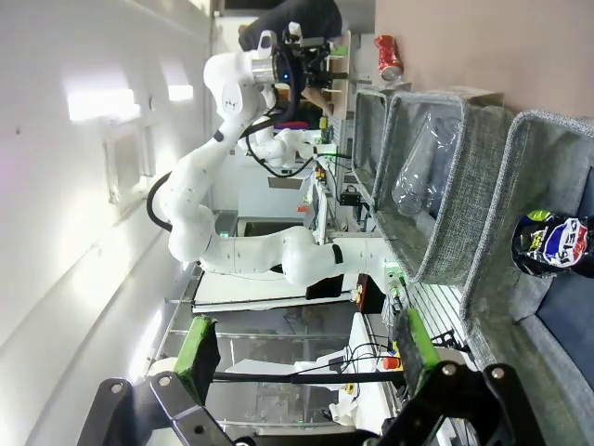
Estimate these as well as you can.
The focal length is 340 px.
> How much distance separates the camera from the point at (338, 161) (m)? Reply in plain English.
Its depth is about 2.33 meters.
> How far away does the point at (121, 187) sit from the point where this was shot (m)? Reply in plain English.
It's 2.70 meters away.
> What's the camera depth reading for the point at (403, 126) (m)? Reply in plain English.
Estimated at 0.57 meters.
